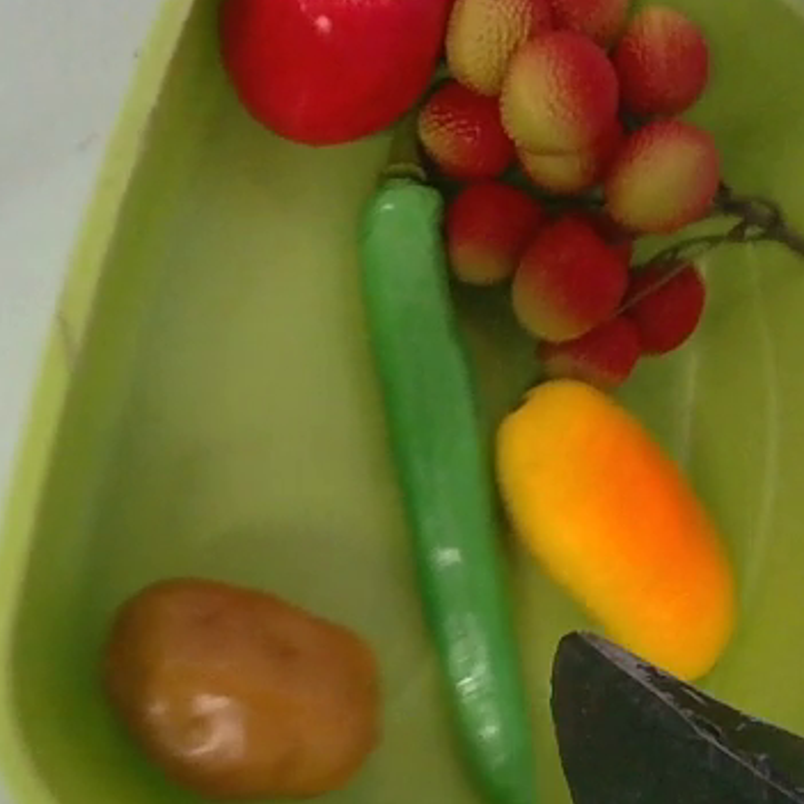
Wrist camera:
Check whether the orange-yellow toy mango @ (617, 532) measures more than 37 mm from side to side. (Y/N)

Y

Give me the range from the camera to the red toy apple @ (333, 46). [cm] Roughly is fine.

31 cm

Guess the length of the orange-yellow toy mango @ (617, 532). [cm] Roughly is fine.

11 cm

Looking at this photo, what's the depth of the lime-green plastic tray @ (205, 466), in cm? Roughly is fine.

34 cm

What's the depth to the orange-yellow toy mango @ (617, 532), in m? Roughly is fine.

0.34 m

